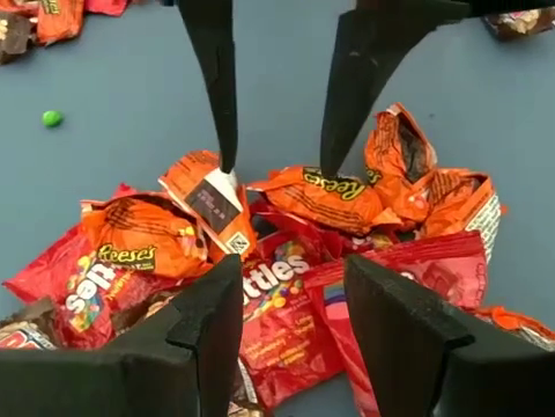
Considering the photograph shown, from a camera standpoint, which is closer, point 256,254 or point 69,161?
point 256,254

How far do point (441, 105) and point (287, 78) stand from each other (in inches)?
4.20

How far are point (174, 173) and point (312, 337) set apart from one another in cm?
10.9

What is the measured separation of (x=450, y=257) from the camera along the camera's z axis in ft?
0.516

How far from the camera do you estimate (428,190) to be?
0.670 ft

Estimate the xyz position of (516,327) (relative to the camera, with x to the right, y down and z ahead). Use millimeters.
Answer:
(92, 46, 147)

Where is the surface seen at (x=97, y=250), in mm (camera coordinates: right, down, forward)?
(-86, 20, 174)

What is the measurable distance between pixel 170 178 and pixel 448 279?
0.457 feet

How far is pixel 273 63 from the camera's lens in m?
0.284

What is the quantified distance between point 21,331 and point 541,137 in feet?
0.972

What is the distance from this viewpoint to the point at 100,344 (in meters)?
0.167

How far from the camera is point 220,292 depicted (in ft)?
0.256

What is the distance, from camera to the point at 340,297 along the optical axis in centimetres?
15.8

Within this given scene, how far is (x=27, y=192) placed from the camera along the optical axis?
222mm

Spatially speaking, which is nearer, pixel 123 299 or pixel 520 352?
pixel 520 352

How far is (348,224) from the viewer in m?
0.170

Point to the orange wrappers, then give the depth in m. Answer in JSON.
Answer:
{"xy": [320, 197], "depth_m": 0.182}
